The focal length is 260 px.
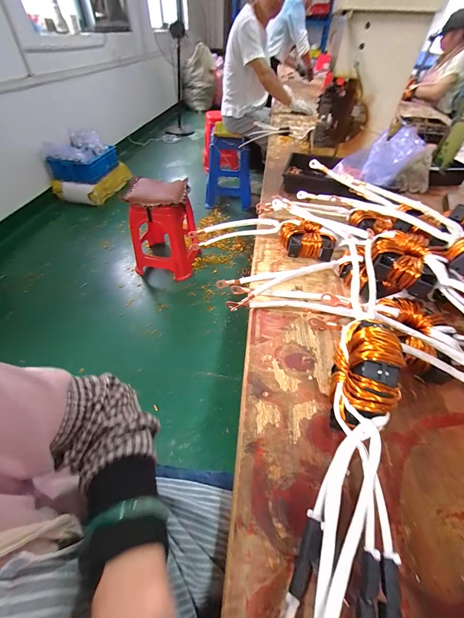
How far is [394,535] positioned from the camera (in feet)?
0.953

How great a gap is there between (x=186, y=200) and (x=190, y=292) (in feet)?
1.651

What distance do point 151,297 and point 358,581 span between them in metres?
1.427

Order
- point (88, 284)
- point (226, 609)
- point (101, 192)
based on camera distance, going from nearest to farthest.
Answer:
1. point (226, 609)
2. point (88, 284)
3. point (101, 192)

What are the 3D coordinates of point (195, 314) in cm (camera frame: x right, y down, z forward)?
(-20.1, 3.0, 140.5)

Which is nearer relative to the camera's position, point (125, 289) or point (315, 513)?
point (315, 513)

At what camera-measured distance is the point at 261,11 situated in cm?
154.6

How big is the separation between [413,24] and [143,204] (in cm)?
114.7

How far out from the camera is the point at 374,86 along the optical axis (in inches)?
32.94

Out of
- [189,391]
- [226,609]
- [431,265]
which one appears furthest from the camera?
[189,391]

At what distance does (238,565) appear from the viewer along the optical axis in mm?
269

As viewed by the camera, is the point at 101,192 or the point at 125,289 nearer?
the point at 125,289

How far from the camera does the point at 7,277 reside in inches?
60.34

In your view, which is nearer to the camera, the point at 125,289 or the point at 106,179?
the point at 125,289

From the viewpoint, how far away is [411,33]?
73.5 cm

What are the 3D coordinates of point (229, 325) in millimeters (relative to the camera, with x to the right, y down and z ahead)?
(-14, 87, 1351)

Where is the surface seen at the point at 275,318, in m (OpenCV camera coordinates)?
(0.085, 0.019, 0.495)

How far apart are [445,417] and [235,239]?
1.612 metres

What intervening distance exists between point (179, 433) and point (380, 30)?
4.860 feet

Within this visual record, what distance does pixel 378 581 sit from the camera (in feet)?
0.731

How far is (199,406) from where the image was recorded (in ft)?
3.549

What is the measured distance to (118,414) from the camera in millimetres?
282

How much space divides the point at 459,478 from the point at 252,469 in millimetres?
269
